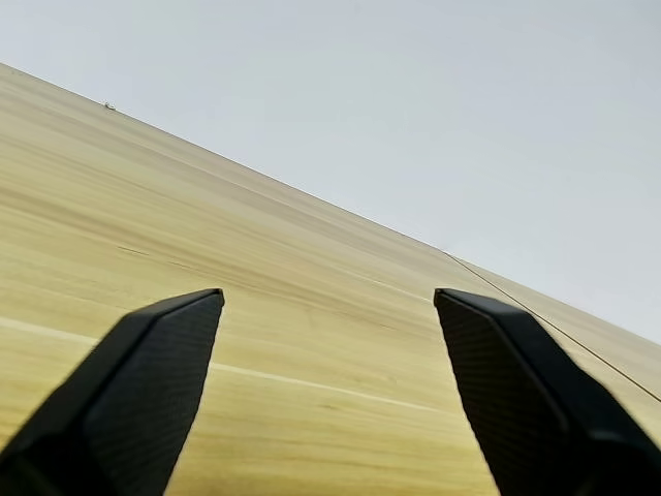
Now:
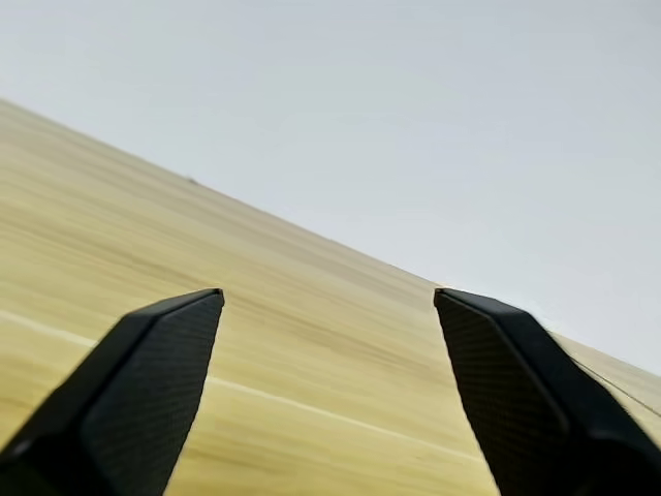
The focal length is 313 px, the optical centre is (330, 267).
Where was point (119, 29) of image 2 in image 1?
out of view
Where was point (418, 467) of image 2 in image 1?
[312, 419]
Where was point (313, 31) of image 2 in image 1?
out of view
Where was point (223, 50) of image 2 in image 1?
out of view
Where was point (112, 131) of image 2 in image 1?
out of view
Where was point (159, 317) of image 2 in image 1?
on the gripper
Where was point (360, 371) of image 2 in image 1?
[266, 314]
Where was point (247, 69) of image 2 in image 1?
out of view
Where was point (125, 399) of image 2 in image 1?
on the gripper
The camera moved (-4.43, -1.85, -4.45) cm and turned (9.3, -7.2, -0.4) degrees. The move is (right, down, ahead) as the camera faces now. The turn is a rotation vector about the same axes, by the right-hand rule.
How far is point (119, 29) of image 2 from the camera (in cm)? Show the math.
Match in image 1: out of view, so can't triangulate
Depth ≈ 46.8 cm
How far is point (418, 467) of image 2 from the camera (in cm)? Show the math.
Match in image 1: (312, 419)
Lens distortion: small
Without the rotation = (312, 419) rotated by (-9.3, 7.2, 0.4) degrees = (350, 488)
Disparity in x = 350 − 418 = -68 px
Pixels from centre = 350 − 330 = 20 px
Depth = (focal length × move right − pixels from centre × move ahead) / disparity = (313 × (-4.43) − 20 × (-4.45)) / (-68) = (-1386.59 − (-89)) / (-68) = -1297.59 / (-68) = 19.1 cm
